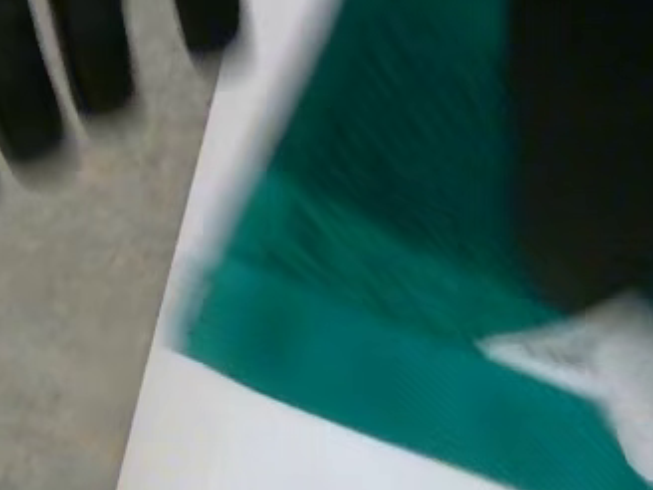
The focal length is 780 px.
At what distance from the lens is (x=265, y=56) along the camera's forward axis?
17.54 inches

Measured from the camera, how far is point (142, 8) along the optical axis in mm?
494

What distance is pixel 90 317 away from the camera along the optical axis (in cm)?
51.7

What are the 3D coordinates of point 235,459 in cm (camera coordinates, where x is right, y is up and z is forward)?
(-4.3, -10.2, 36.7)

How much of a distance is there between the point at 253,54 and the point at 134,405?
258mm

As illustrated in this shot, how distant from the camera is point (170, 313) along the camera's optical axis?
0.52 metres

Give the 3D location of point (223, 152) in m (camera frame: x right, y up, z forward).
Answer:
(-0.064, 0.057, 0.478)

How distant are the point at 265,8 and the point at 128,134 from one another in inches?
4.80

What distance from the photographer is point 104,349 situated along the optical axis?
0.53 m

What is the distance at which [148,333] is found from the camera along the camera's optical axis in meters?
0.54

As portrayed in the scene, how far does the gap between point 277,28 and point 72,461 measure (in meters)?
0.33

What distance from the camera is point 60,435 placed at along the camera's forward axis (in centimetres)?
52.4

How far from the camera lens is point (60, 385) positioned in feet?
1.70

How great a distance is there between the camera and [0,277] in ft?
1.60

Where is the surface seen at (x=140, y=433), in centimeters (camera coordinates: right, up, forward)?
(-12.8, -12.9, 52.1)
